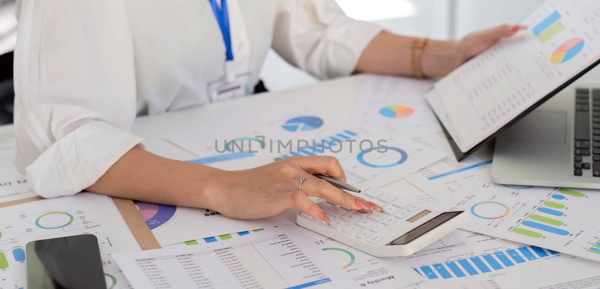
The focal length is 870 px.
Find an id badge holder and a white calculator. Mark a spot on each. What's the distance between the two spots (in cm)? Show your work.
Id badge holder: pixel (229, 88), depth ≈ 128.4 cm
White calculator: pixel (384, 226), depth ≈ 87.9 cm
Gap in the image plane ≈ 25.0 cm
Depth gap = 128.4 - 87.9 = 40.5 cm
Total distance = √(gap in the image plane² + depth gap²) = √(25.0² + 40.5²) = 47.6 cm
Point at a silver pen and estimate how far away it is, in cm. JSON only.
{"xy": [334, 181], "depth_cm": 91.6}
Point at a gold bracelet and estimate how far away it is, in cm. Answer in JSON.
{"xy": [419, 56], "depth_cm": 130.8}
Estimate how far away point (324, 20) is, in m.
1.357
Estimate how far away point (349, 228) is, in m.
0.882
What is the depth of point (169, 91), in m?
1.198
